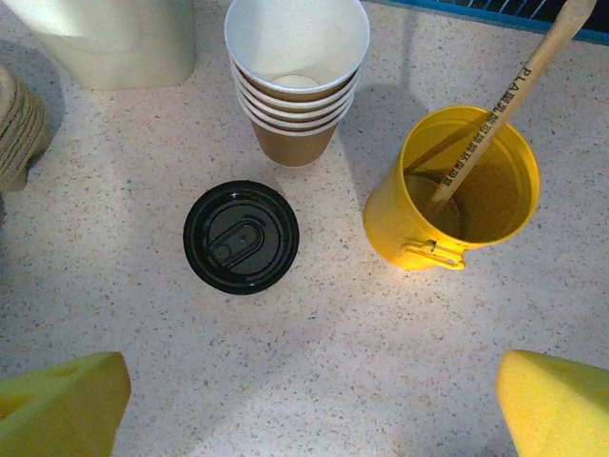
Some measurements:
1. Which sits further from the lens, pixel [440, 133] or pixel [415, 160]?
That's pixel [415, 160].
2. What's the camera depth reading for the speckled bench located at [314, 325]?
About 12.5 in.
3. Pixel [49, 161]: less than 6.2 in from camera? Answer yes or no.
no
